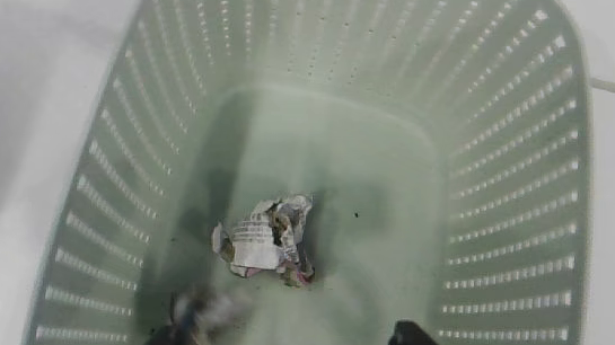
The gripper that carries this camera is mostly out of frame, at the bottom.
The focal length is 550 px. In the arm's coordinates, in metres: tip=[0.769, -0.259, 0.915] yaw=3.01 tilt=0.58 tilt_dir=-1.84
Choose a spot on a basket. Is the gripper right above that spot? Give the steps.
Basket: pixel (421, 104)
Where the gripper would land: (253, 324)
Offset right in the picture ~ 0.079 m
Offset up in the picture ~ 0.102 m
Picture right, in the arm's axes = (cos(yaw), sin(yaw)) = (cos(3.01), sin(3.01)) = (-0.991, 0.131)
Picture up, in the arm's axes = (-sin(yaw), cos(yaw)) = (-0.131, -0.991)
Move = offset right * picture right + offset up * picture up = 0.079 * (-0.991, 0.131) + 0.102 * (-0.131, -0.991) = (-0.092, -0.091) m
New position = tip + move = (0.769, -0.259) + (-0.092, -0.091) = (0.677, -0.350) m
Length of the move = sqrt((-0.092)**2 + (-0.091)**2) = 0.129 m
Lined up (within 0.02 m)? 0.129 >= 0.02, so no
